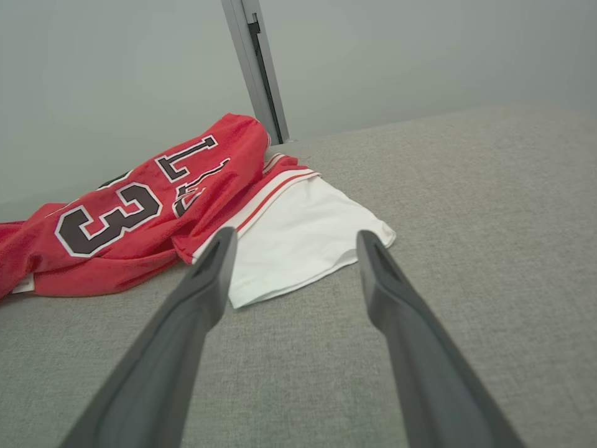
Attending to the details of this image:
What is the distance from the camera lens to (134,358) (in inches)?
2.41

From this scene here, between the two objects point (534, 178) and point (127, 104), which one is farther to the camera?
point (127, 104)

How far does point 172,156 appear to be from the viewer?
287mm

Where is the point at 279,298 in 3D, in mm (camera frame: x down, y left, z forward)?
(51, 13, 208)

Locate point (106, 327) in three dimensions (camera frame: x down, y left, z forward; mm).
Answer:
(75, 139, 219)

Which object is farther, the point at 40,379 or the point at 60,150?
the point at 60,150

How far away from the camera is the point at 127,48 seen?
1.972 feet

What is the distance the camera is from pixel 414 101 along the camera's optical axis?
2.090ft

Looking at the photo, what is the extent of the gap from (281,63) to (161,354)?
65.0cm

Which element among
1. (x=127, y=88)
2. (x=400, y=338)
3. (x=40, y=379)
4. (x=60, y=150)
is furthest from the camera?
(x=60, y=150)

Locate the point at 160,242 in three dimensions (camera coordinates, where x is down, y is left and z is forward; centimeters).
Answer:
(1.4, 10.6, 23.4)

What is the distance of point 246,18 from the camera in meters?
0.57

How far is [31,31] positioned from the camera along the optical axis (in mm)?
588

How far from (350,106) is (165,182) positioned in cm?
49.2

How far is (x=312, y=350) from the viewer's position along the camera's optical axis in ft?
0.59

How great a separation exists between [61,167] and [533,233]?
3.255ft

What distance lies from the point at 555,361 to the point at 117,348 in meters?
0.26

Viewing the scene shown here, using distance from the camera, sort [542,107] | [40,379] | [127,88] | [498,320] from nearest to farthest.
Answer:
[498,320]
[40,379]
[542,107]
[127,88]

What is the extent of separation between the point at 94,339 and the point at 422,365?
0.23m

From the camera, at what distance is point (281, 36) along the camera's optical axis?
1.897ft

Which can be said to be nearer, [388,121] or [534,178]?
[534,178]

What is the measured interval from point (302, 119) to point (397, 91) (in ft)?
0.68

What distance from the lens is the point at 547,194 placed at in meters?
0.24
